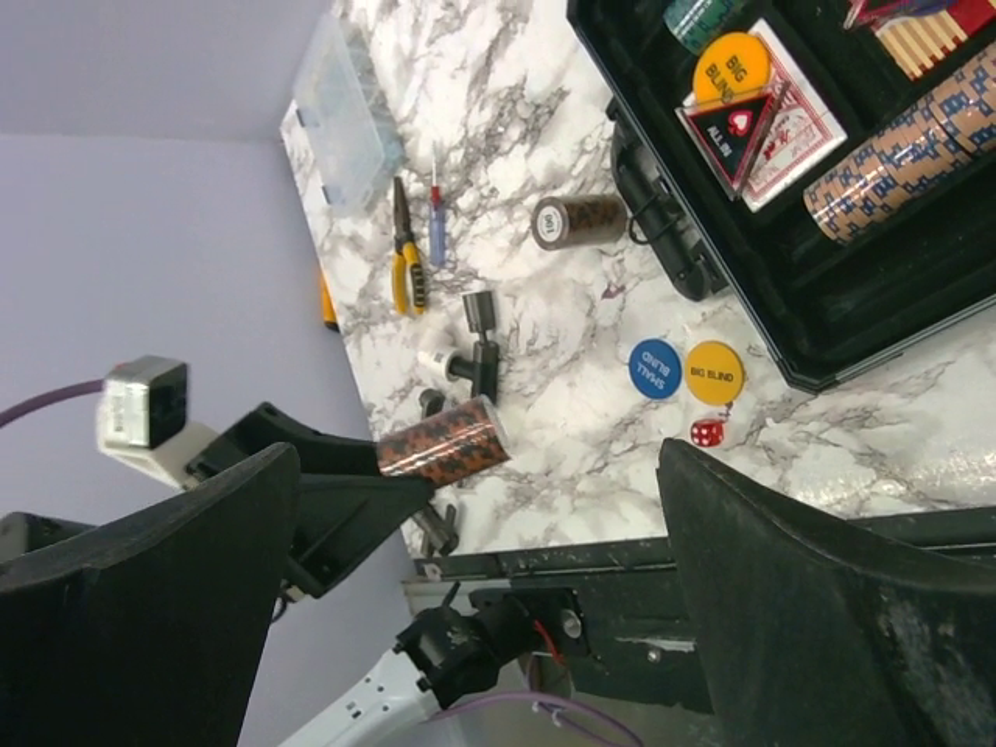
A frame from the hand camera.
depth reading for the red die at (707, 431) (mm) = 447
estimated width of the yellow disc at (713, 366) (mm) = 45
